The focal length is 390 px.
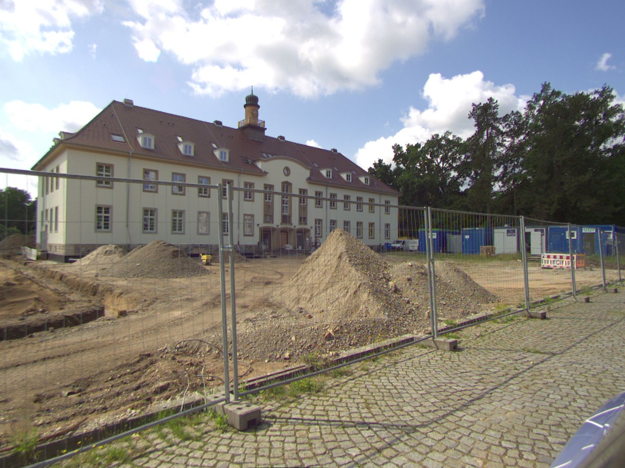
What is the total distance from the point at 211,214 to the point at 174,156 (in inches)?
278

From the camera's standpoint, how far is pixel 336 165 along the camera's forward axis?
62118mm

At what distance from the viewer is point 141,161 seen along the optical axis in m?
36.6

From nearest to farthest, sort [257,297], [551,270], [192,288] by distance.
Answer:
[257,297], [192,288], [551,270]

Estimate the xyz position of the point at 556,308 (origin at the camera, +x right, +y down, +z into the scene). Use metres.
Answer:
(5.32, 1.58, 8.92)

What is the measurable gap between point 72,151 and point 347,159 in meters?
44.7

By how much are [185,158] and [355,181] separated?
28.6 m

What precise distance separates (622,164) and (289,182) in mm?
43167

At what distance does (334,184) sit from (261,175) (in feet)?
40.8

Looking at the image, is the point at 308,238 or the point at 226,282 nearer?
the point at 226,282

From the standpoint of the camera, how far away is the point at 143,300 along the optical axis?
12.5 meters

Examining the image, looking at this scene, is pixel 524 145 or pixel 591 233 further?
pixel 524 145

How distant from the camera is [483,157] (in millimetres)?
62587

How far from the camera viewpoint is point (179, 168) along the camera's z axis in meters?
39.4

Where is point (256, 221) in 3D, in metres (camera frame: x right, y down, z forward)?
(-6.75, -1.41, 46.16)

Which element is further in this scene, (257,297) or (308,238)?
(308,238)

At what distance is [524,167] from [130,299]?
219 feet

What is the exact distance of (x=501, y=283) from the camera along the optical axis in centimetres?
1891

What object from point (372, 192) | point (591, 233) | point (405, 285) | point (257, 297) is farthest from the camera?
point (372, 192)

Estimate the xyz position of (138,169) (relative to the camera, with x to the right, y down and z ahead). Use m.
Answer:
(-16.89, -6.03, 36.43)

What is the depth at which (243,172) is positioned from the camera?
4466 cm

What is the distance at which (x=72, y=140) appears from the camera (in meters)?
32.5

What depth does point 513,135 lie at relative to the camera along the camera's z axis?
61757 millimetres
